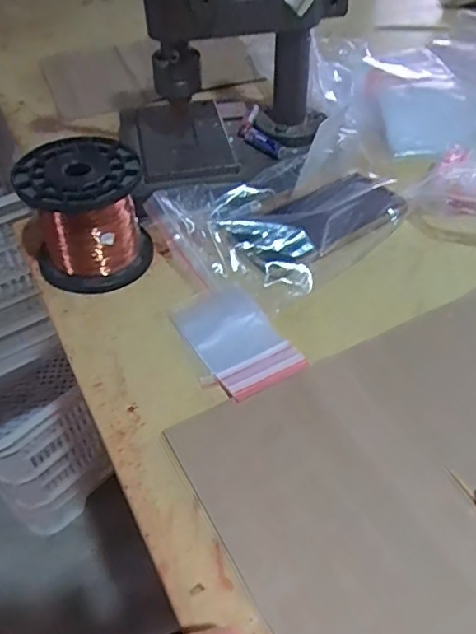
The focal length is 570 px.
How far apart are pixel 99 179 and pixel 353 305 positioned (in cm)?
22.0

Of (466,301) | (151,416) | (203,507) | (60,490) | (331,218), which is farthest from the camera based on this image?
(60,490)

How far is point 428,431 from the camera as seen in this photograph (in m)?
0.364

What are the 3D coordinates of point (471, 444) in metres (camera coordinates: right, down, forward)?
(0.147, 0.080, 0.357)

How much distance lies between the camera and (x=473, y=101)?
0.656m

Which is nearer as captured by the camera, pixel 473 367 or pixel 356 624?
pixel 356 624

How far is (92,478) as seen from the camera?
3.589 feet

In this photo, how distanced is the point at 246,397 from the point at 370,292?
148 mm

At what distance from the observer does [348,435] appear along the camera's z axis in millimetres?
364

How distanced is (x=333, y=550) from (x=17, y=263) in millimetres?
641

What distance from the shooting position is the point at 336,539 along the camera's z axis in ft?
1.062

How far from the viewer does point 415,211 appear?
0.531m

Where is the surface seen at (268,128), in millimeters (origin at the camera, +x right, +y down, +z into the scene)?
(32, -193, 588)

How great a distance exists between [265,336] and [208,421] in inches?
3.36

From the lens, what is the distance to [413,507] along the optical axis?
336 millimetres

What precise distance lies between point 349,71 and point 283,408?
19.75 inches

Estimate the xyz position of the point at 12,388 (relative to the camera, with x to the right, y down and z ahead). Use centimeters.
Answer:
(-51.8, 16.4, 130.3)

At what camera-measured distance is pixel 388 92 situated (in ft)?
2.205

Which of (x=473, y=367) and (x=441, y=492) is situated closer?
(x=441, y=492)

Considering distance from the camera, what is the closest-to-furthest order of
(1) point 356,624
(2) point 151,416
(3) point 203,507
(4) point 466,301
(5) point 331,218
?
(1) point 356,624 < (3) point 203,507 < (2) point 151,416 < (4) point 466,301 < (5) point 331,218

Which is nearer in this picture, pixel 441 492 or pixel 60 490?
pixel 441 492

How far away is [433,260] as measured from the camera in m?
0.497

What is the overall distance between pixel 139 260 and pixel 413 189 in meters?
0.264
